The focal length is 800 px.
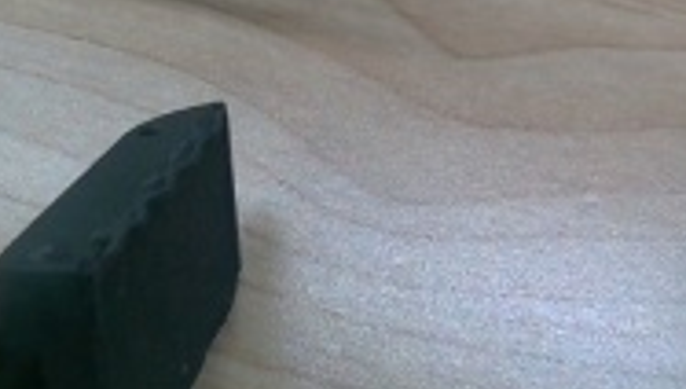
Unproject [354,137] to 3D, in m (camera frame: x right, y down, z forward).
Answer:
(0.002, -0.008, 0.112)

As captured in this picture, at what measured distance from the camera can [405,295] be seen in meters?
0.10

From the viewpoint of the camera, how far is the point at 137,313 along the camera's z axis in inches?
2.70

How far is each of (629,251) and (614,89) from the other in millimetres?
24

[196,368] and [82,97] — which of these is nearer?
[196,368]

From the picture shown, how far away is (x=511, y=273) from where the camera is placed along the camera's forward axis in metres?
0.10

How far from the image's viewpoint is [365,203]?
108 mm

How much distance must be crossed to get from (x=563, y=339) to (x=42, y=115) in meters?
0.08

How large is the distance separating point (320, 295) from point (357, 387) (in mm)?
12

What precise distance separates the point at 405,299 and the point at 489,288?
11 millimetres

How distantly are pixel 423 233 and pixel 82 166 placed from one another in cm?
4.8

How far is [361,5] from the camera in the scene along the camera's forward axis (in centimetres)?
12.1

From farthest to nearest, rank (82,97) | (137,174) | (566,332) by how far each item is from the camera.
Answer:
(82,97), (566,332), (137,174)

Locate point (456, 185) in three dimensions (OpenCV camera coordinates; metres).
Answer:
(0.016, -0.001, 0.107)

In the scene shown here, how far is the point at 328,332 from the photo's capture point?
4.02 inches

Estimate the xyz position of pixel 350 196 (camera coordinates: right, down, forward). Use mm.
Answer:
(1, 0, 109)

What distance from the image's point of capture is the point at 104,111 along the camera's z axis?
0.12 metres

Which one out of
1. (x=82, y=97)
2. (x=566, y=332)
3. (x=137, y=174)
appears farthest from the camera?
(x=82, y=97)

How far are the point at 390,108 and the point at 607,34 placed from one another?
1.36 inches

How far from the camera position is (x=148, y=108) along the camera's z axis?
0.388 feet

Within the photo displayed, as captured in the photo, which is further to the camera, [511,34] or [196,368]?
[511,34]

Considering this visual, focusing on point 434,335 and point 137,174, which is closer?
point 137,174

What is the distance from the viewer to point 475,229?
10.5cm
